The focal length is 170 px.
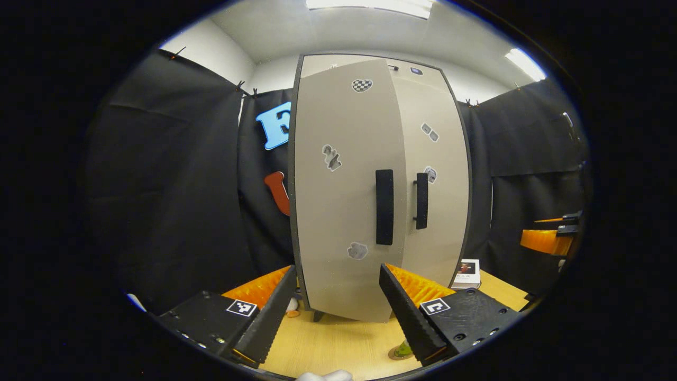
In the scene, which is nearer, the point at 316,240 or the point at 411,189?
the point at 411,189

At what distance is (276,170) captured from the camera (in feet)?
3.08

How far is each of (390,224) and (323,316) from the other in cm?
54.6

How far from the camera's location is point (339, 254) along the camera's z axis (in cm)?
36.8

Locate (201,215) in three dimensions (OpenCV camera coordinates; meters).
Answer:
(-0.636, 0.113, 0.571)

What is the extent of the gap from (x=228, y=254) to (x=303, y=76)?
0.97 meters

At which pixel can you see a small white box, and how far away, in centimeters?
(468, 272), 52.6 centimeters

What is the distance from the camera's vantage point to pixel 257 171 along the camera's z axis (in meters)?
0.92

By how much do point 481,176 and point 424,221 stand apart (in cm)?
87.9

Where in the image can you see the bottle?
(403, 349)

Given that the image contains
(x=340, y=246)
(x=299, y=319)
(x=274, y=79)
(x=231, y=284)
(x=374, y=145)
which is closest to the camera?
(x=374, y=145)

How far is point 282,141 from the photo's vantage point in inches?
36.33

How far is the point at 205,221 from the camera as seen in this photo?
59.3 centimetres

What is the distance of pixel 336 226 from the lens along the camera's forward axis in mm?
365

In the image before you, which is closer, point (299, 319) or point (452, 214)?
point (452, 214)

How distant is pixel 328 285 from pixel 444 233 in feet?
1.12

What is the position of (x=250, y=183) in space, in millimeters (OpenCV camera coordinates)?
(-546, -70, 917)

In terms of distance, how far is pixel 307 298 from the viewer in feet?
1.43

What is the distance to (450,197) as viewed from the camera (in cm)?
37.3
